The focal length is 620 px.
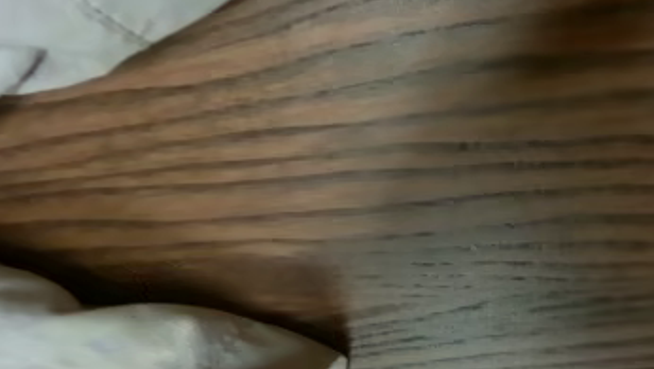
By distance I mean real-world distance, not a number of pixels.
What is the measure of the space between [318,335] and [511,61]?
8.9cm

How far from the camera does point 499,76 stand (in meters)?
0.133

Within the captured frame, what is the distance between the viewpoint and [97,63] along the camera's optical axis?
0.488ft

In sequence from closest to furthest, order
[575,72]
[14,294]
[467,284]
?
[575,72], [467,284], [14,294]

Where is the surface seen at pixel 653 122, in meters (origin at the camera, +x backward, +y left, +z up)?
(-0.127, -0.067, 0.013)

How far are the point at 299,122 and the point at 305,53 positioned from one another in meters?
0.016

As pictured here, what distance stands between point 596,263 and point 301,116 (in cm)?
7.7

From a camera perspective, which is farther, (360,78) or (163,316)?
(163,316)

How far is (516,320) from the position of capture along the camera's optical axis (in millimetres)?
152

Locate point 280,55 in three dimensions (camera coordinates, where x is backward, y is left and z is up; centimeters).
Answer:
(-14.4, 1.1, 2.9)

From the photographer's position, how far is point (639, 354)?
0.482 feet

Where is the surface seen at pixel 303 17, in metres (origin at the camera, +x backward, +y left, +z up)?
(-0.139, 0.005, 0.037)

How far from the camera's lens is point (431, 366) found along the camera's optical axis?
0.538 ft

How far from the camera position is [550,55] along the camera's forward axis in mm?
128

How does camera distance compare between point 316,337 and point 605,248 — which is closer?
point 605,248

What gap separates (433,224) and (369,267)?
0.021 meters

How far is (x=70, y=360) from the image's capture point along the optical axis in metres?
0.184

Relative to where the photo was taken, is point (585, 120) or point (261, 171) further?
point (261, 171)

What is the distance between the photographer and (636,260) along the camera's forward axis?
139mm

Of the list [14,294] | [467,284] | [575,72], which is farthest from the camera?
[14,294]

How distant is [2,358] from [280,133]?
0.401 feet

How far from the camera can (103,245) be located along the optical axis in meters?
0.179

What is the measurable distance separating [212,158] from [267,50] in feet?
0.106
